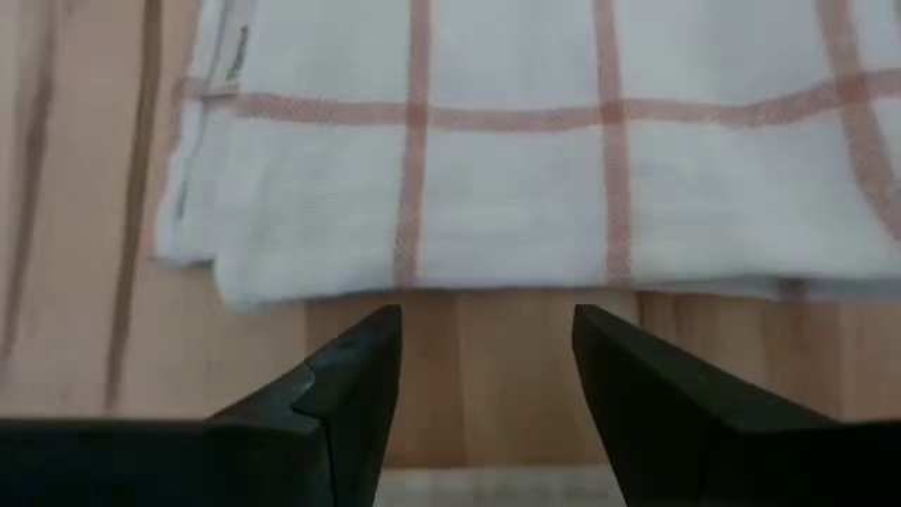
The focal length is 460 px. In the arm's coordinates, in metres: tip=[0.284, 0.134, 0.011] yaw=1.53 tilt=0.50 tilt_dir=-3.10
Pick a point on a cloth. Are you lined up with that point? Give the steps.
Cloth: pixel (473, 142)
Spot straight below the gripper: (488, 326)
Gap right in the image: about -0.005 m
Gap up in the image: about 0.051 m
Image right, in the arm's axes = (cos(yaw), sin(yaw)) = (cos(1.53), sin(1.53)) = (0.041, 0.999)
Image up, in the arm's axes = (-sin(yaw), cos(yaw)) = (-0.999, 0.041)
Move = gap right * image right + gap up * image up = -0.005 * (0.041, 0.999) + 0.051 * (-0.999, 0.041) = (-0.051, -0.003) m
New position = tip + move = (0.284, 0.134) + (-0.051, -0.003) = (0.233, 0.131) m
Length of the move = sqrt((-0.051)^2 + (-0.003)^2) = 0.051 m
Lined up (within 0.02 m)? 0.051 >= 0.02, so no
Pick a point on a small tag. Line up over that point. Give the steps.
Small tag: pixel (220, 78)
Spot straight below the gripper: (488, 326)
Gap right in the image: about -0.080 m
Gap up in the image: about 0.074 m
Image right, in the arm's axes = (cos(yaw), sin(yaw)) = (cos(1.53), sin(1.53)) = (0.041, 0.999)
Image up, in the arm's axes = (-sin(yaw), cos(yaw)) = (-0.999, 0.041)
Move = gap right * image right + gap up * image up = -0.080 * (0.041, 0.999) + 0.074 * (-0.999, 0.041) = (-0.077, -0.077) m
New position = tip + move = (0.284, 0.134) + (-0.077, -0.077) = (0.207, 0.057) m
Length of the move = sqrt((-0.077)^2 + (-0.077)^2) = 0.109 m
Lined up already (within 0.02 m)? 0.109 >= 0.02, so no
